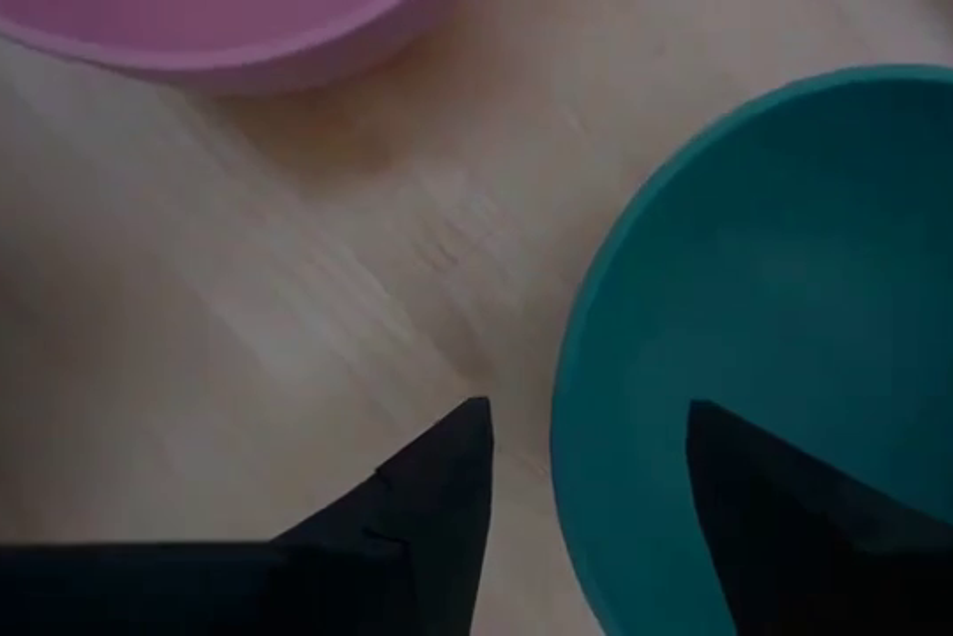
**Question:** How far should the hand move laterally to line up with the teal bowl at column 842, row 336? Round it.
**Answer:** 8 cm to the right.

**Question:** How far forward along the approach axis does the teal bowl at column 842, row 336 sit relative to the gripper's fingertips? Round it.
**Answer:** About 6 cm.

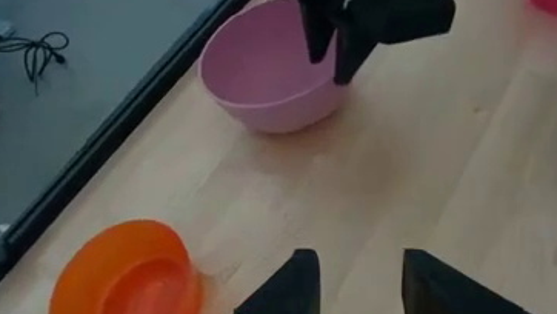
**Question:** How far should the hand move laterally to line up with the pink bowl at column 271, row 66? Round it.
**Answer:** 6 cm to the left.

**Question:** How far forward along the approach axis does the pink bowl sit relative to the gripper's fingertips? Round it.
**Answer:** About 42 cm.

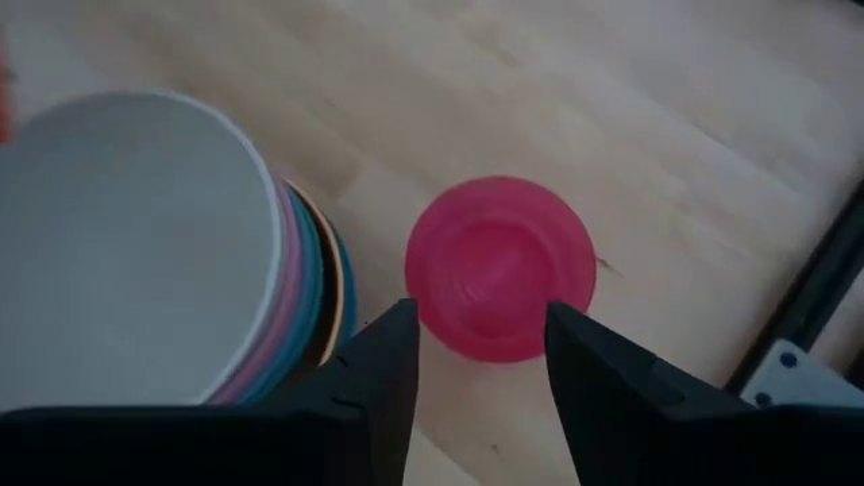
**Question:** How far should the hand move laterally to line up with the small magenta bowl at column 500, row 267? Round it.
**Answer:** 3 cm to the right.

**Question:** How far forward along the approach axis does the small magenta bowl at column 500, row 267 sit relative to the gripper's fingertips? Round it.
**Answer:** About 19 cm.

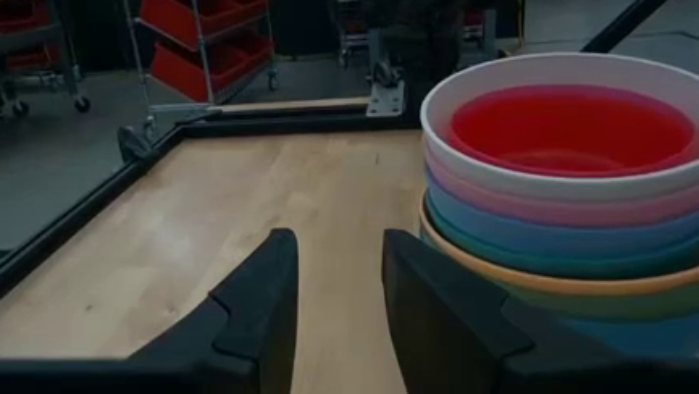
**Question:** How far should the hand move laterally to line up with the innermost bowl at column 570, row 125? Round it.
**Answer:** 17 cm to the right.

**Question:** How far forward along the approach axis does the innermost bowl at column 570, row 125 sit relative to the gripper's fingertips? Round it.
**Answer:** About 23 cm.

